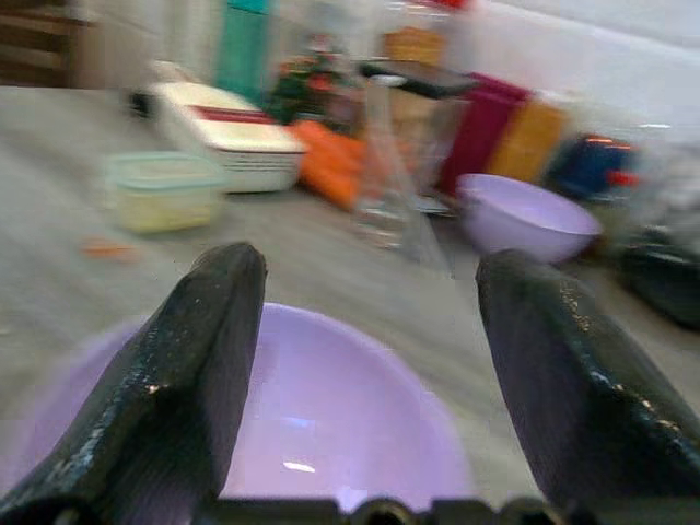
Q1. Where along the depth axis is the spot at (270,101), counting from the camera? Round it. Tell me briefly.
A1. The camera sees the spot at (270,101) at a depth of 65 centimetres.

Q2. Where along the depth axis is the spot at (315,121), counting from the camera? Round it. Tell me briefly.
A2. The camera sees the spot at (315,121) at a depth of 63 centimetres.

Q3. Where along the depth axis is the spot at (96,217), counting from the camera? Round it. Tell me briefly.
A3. The camera sees the spot at (96,217) at a depth of 35 centimetres.

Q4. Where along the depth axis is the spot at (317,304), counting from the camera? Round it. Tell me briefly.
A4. The camera sees the spot at (317,304) at a depth of 32 centimetres.

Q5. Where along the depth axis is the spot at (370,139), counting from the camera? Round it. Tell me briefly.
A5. The camera sees the spot at (370,139) at a depth of 39 centimetres.

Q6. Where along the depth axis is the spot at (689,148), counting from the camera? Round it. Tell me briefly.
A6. The camera sees the spot at (689,148) at a depth of 49 centimetres.

